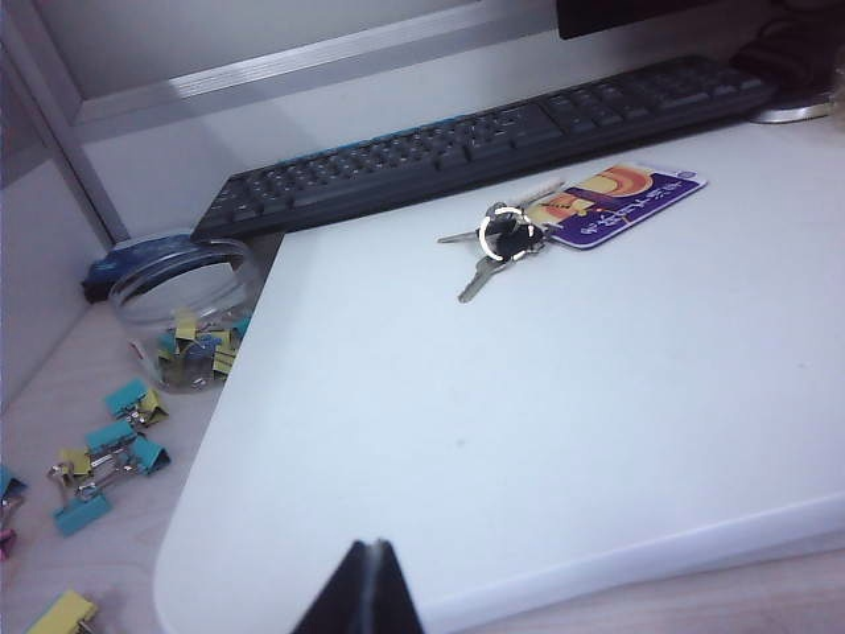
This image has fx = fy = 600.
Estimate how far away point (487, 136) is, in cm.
47.3
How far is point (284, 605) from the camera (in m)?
0.197
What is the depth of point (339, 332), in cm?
32.9
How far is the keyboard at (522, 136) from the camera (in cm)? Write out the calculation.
True size ≈ 42.6 cm
Edge pixels: (201, 220), (753, 76)
Size in the image = √((753 − 201)² + (220 − 76)²) = 570 px
Depth = focal length × true size / size in the image = 600 × 42.6 / 570 = 44.8 cm
